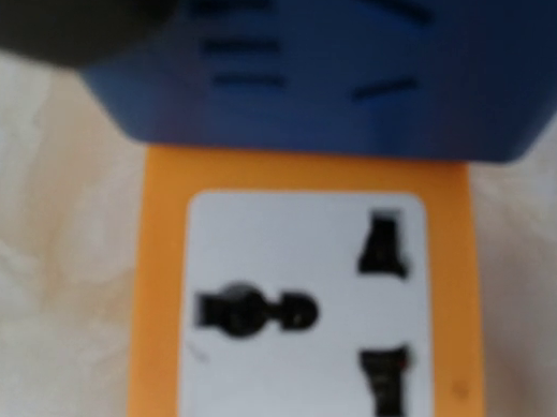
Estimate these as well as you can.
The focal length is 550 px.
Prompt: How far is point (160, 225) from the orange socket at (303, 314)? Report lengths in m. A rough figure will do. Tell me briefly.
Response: The distance of point (160, 225) from the orange socket at (303, 314) is about 0.02 m.

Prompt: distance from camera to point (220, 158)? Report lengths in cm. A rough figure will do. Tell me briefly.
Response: Point (220, 158) sits 8 cm from the camera.

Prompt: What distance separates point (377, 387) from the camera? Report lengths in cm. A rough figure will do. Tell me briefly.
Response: Measured from the camera, point (377, 387) is 7 cm away.

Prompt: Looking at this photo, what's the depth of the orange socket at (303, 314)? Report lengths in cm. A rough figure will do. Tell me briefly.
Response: Seen from the camera, the orange socket at (303, 314) lies at a depth of 7 cm.

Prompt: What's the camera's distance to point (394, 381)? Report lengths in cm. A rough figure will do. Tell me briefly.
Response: Point (394, 381) sits 7 cm from the camera.

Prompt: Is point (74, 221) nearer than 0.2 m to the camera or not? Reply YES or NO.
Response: YES.

